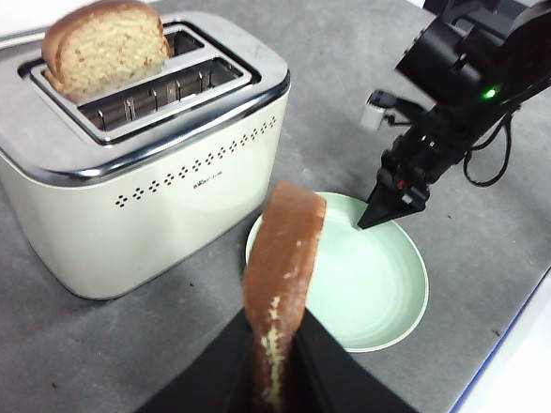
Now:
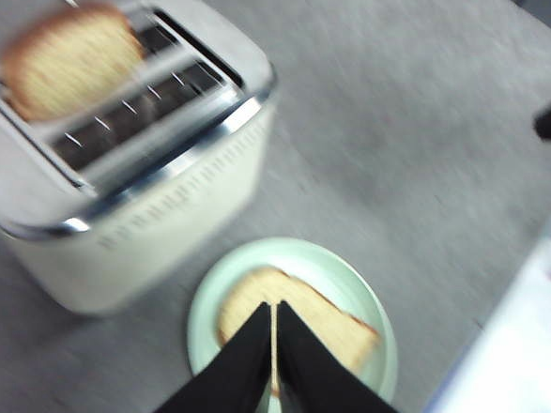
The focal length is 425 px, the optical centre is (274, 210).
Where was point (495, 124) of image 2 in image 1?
[502, 154]
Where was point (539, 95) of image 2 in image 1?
[543, 131]
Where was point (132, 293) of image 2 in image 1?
[143, 283]
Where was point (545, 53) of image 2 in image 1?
[547, 98]
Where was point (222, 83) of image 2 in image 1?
[241, 77]
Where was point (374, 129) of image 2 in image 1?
hidden
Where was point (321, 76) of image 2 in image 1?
[332, 109]
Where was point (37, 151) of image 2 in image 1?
[66, 115]
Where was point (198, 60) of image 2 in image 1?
[218, 57]
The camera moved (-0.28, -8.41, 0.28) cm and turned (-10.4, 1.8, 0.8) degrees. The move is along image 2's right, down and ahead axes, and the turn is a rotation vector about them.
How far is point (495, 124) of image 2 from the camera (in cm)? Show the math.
Same point in image 1: (502, 154)
Lens distortion: small
Corrected for the turn = (502, 154) rotated by (10.4, -1.8, -0.8) degrees = (493, 71)
Disparity in y = 71 - 124 = -53 px
Pixels from centre = 71 - 210 = -139 px
Depth = (focal length * move down - pixels from centre * move ahead) / disparity = (425 * (-8.41) - (-139) * 0.28) / (-53) = (-3574.25 - (-38.92)) / (-53) = -3535.33 / (-53) = 66.7 cm
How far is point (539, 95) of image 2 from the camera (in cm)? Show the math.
Same point in image 1: (543, 131)
Lens distortion: small
Corrected for the turn = (543, 131) rotated by (10.4, -1.8, -0.8) degrees = (536, 46)
Disparity in y = 46 - 95 = -49 px
Pixels from centre = 46 - 210 = -164 px
Depth = (focal length * move down - pixels from centre * move ahead) / disparity = (425 * (-8.41) - (-164) * 0.28) / (-49) = (-3574.25 - (-45.92)) / (-49) = -3528.33 / (-49) = 72.0 cm
